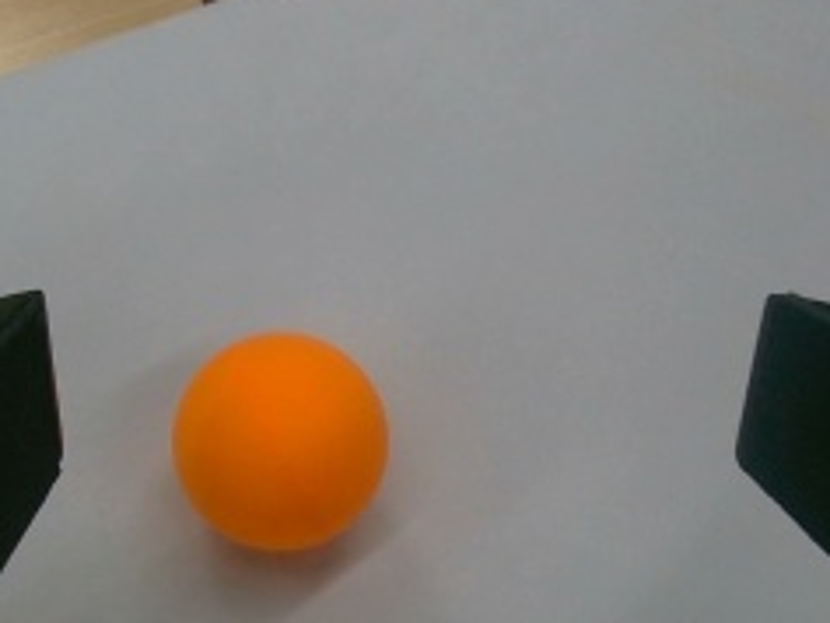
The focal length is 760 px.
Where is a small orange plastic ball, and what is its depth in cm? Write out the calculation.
Position in the image: (278, 439)
Edges: (280, 334), (280, 554)
Apparent size = 554 − 334 = 220 px
Physical size ≈ 4.0 cm
Depth = focal length × physical size / apparent size = 760 × 4.0 / 220 = 13.8 cm
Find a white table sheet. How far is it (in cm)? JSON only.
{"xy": [558, 159], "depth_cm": 23.0}
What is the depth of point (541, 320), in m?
0.194
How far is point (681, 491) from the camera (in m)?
0.171
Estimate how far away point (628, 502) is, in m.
0.168
